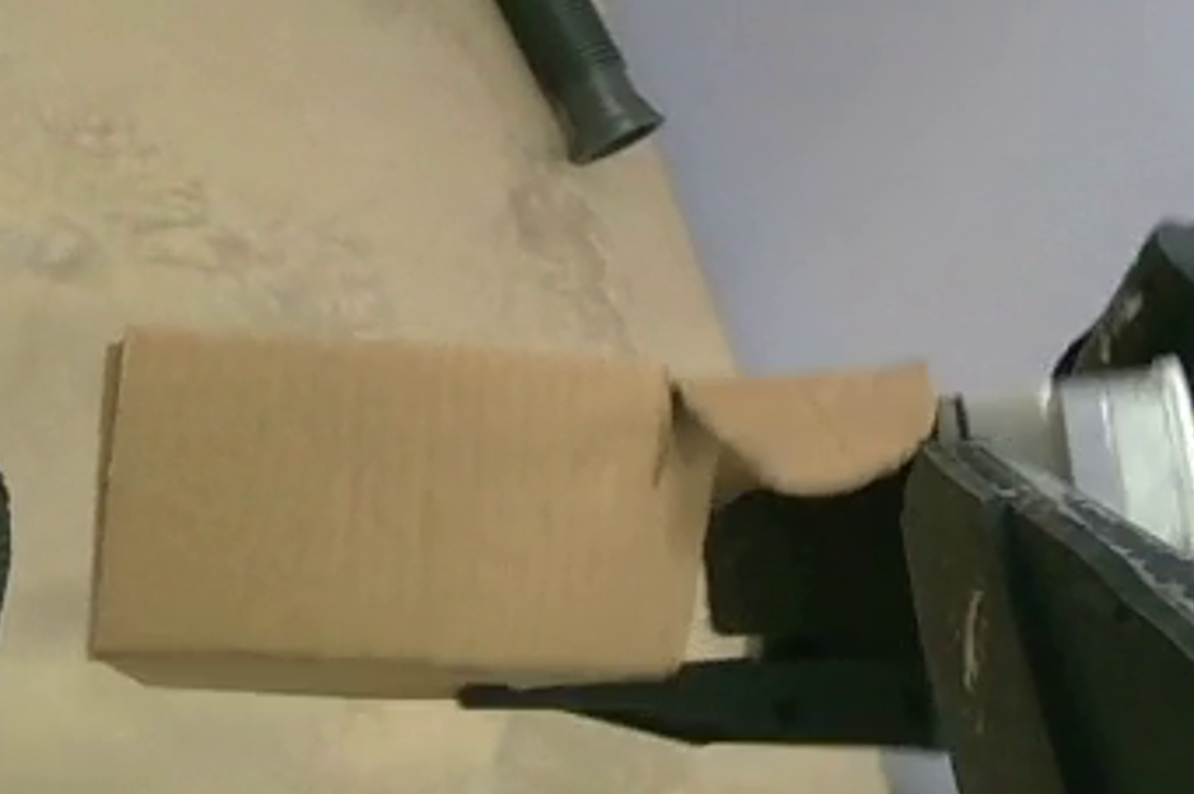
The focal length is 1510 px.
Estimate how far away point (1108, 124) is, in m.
0.83
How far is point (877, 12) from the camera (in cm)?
92.2
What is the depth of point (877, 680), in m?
0.35
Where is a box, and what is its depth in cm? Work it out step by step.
Location: (407, 515)
Opposite edges: (503, 679), (520, 350)
Size in pixels = √((520 − 503)² + (679 − 350)²) = 329 px
Physical size ≈ 5.2 cm
Depth = focal length × physical size / size in pixels = 1510 × 5.2 / 329 = 23.9 cm
